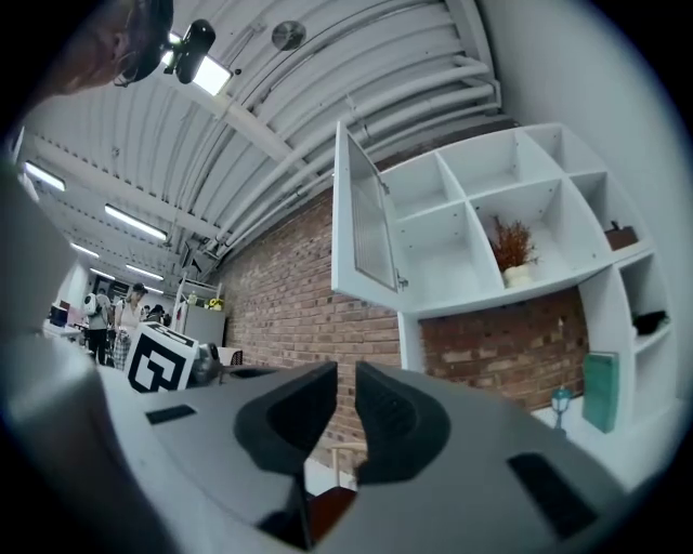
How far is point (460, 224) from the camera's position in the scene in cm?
53.4

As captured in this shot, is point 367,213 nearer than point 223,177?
Yes

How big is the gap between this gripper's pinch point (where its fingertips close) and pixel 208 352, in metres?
0.16

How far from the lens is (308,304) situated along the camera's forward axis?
1.12 m

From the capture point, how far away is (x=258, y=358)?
1.30 meters

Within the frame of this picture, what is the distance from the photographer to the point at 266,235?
1903 millimetres

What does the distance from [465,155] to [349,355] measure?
1131 mm

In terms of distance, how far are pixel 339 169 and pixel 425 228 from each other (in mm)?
393

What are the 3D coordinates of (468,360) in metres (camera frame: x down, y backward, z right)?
(0.332, -0.531, 0.491)

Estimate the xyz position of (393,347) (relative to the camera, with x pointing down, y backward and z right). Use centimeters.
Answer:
(32.5, -72.1, 22.0)

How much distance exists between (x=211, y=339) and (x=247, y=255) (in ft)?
4.00

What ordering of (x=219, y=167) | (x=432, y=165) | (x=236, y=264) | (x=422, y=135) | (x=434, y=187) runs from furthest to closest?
(x=236, y=264) > (x=219, y=167) > (x=422, y=135) > (x=434, y=187) > (x=432, y=165)

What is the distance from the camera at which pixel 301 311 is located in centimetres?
113.8

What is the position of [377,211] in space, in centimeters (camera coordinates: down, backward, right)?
(-21.2, -48.7, 9.6)

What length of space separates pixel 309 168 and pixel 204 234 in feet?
7.72

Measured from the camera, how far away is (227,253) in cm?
279.4

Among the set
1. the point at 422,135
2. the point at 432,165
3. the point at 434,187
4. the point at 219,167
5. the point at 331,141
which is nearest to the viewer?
the point at 432,165

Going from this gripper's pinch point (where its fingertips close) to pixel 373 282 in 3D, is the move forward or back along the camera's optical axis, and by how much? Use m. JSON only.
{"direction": "forward", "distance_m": 0.230}

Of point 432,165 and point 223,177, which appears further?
point 223,177

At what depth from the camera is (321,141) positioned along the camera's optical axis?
1.01 metres

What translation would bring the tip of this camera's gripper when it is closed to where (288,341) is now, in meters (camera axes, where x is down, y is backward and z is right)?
(0.409, -1.022, -0.422)

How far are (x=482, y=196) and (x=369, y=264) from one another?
45.5 cm

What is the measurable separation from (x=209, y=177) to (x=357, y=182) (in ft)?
7.39

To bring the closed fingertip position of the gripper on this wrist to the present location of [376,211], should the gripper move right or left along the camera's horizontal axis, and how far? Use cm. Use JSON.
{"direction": "right", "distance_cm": 9.8}

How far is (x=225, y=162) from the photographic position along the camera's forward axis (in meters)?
1.36

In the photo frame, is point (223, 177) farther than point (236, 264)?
No

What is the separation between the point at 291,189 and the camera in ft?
4.62
